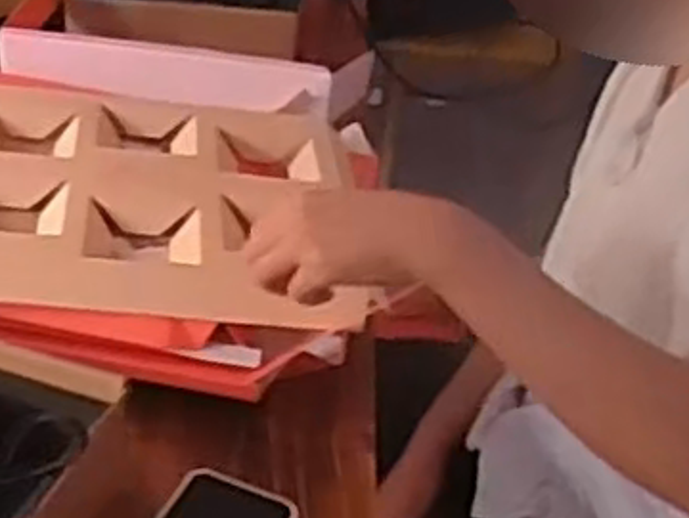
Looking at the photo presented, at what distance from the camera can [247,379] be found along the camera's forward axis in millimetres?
850

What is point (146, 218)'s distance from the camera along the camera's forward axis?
96.2cm

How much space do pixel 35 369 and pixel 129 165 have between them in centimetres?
31.6

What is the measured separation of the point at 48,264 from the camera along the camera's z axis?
890 mm

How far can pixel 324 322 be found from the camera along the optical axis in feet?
2.951

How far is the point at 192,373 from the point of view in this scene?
847mm

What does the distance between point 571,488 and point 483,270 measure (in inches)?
13.80

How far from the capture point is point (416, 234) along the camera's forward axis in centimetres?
72.1

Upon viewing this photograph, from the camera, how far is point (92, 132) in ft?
3.495

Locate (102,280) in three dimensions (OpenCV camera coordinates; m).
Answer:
(-0.182, 0.016, 0.897)

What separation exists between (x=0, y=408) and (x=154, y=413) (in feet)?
0.530

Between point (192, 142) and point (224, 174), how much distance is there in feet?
0.262

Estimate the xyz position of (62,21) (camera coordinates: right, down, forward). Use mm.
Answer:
(-324, -274, 1356)

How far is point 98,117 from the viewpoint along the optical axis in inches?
42.56

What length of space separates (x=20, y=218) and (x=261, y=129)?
279mm

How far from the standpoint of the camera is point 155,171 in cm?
103.1

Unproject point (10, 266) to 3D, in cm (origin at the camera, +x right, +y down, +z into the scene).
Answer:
(-24.7, 0.6, 87.5)

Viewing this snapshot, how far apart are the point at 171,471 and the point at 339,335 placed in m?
0.173
